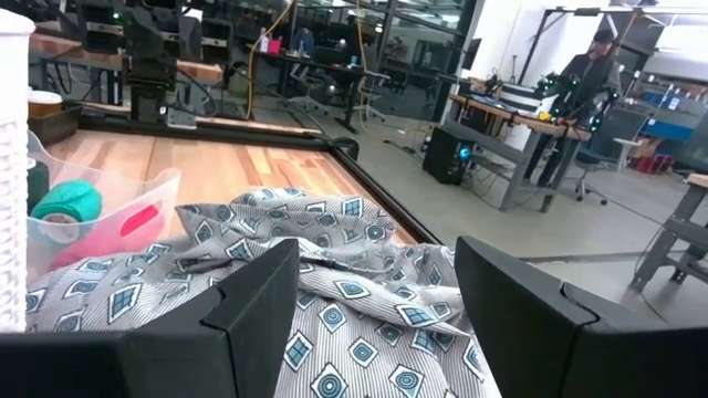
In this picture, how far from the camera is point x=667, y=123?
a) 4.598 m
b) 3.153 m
a) 4.598 m
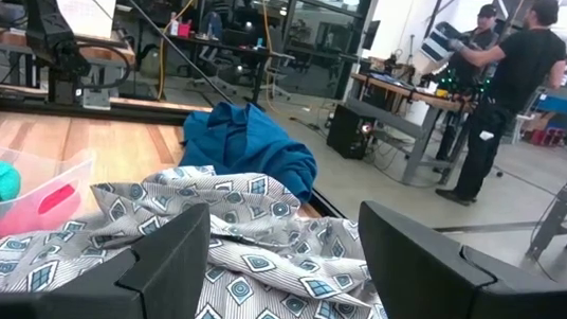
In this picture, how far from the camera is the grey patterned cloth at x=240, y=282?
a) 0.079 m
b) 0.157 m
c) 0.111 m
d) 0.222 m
d) 0.222 m
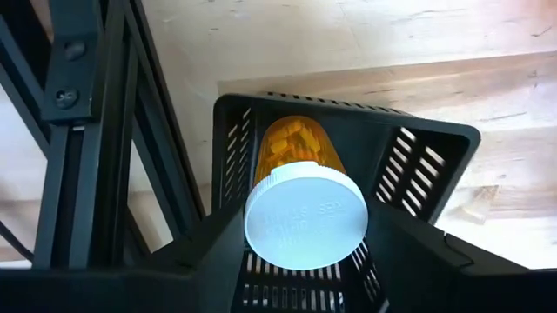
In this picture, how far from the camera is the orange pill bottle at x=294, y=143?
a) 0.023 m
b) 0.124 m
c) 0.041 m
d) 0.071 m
b) 0.124 m
